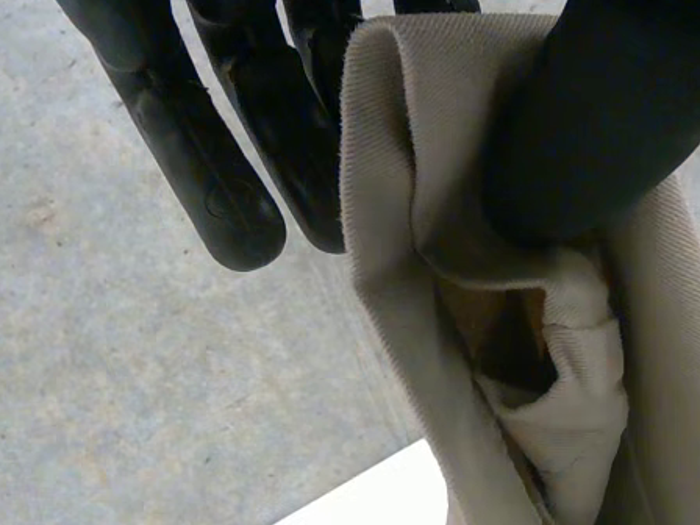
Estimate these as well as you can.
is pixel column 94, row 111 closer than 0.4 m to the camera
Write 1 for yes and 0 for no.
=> 0
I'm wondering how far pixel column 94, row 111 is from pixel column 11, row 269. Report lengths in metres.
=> ~0.181 m
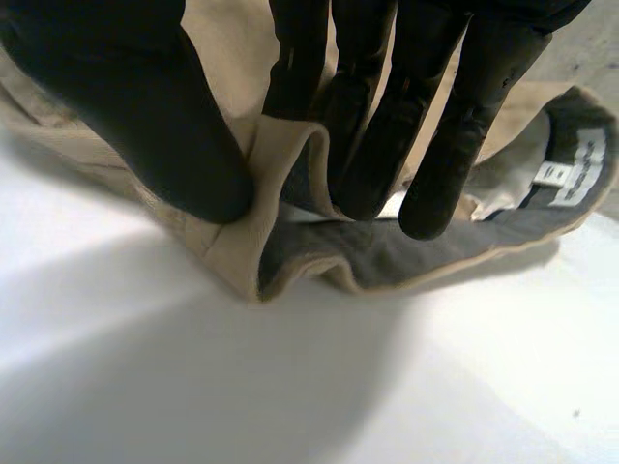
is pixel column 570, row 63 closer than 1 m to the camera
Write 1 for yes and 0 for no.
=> 1
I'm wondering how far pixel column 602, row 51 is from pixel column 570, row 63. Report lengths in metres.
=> ~0.035 m
